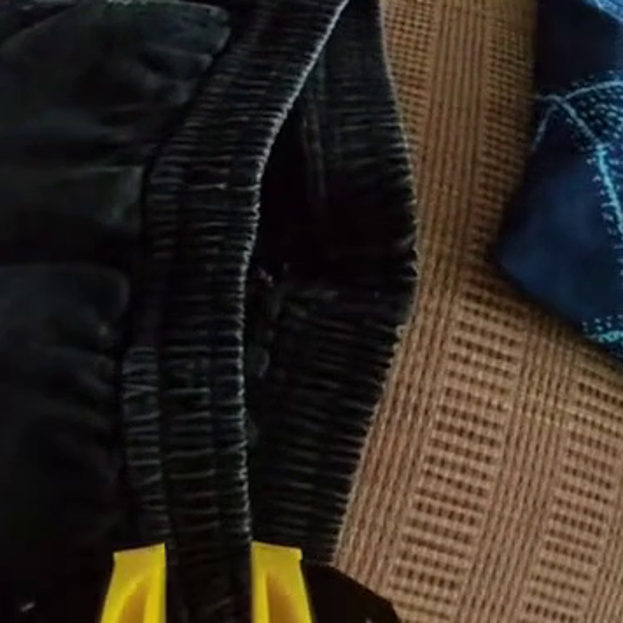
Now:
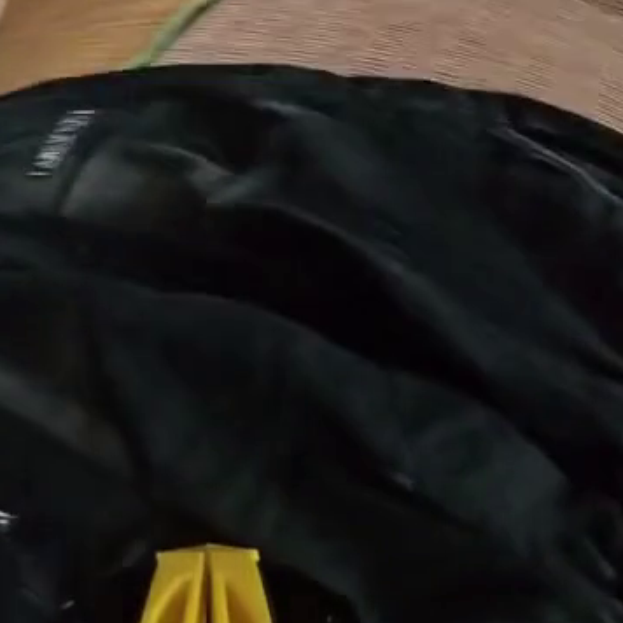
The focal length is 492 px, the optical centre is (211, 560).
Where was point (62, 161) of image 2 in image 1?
out of view
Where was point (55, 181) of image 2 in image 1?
out of view
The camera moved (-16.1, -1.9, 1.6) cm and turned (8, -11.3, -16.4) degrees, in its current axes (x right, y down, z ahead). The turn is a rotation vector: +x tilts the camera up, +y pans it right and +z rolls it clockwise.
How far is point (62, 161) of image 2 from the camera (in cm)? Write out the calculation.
Same point in image 1: out of view, so can't triangulate
Depth by eye ≈ 33.6 cm
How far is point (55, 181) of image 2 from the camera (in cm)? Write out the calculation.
Same point in image 1: out of view, so can't triangulate
Depth by eye ≈ 33.7 cm
